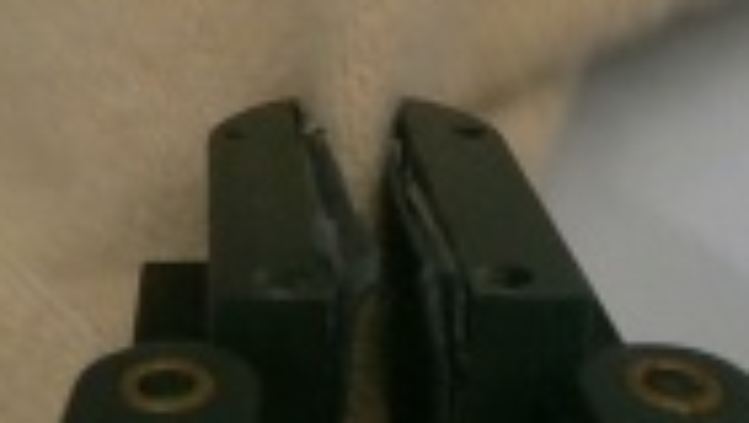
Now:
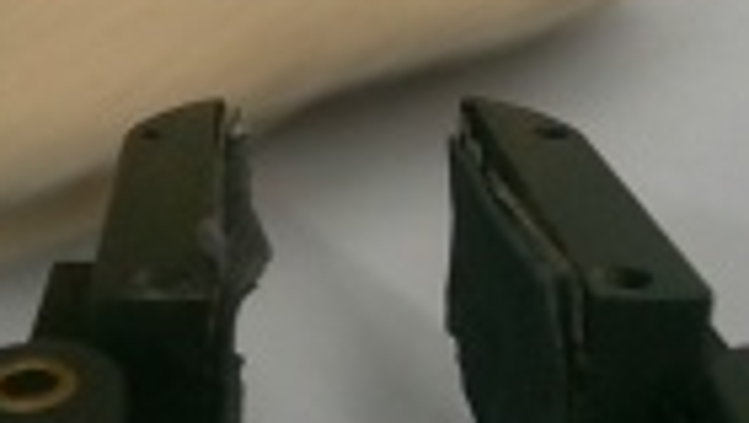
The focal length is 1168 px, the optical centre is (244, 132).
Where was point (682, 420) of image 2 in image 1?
on the gripper
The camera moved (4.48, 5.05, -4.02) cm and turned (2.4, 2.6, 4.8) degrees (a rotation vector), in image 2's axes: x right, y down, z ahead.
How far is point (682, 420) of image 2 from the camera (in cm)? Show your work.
In image 1: it moves with the camera, so can't triangulate
Depth ≈ 7.2 cm
